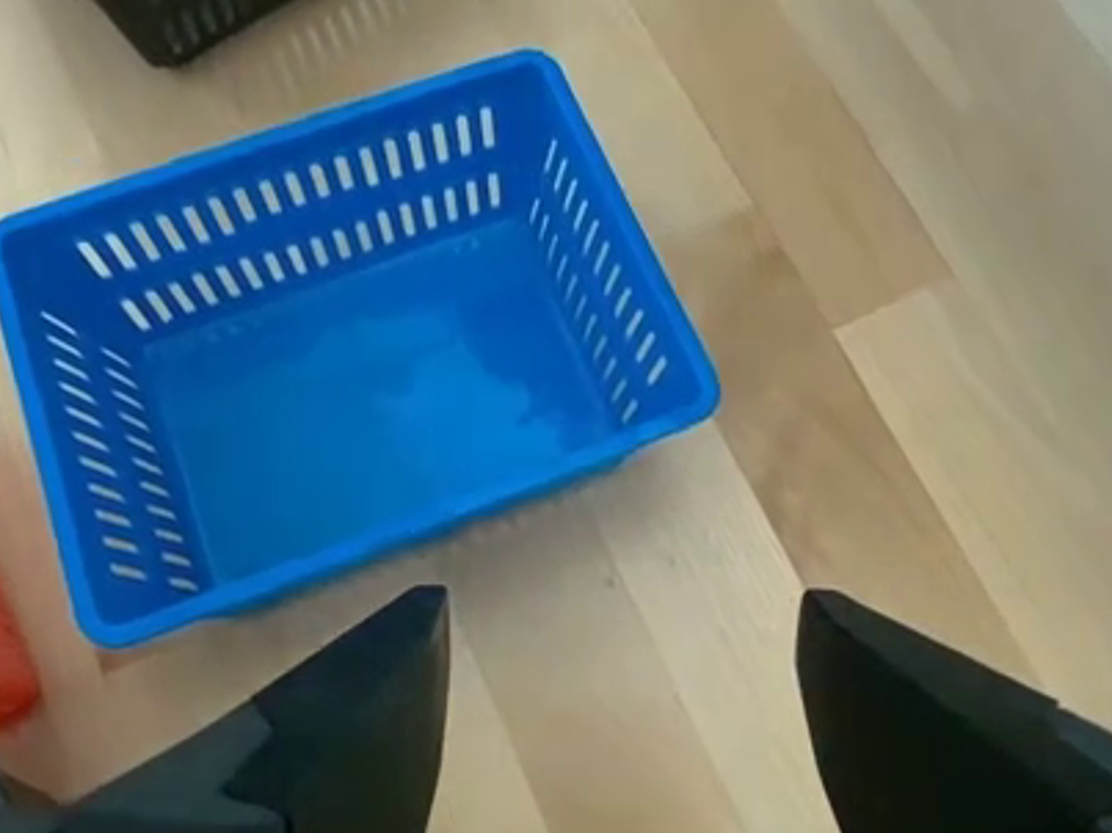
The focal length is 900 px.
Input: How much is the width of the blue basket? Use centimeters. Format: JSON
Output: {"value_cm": 15.1}
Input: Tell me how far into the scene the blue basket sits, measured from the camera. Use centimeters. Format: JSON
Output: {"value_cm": 27.3}
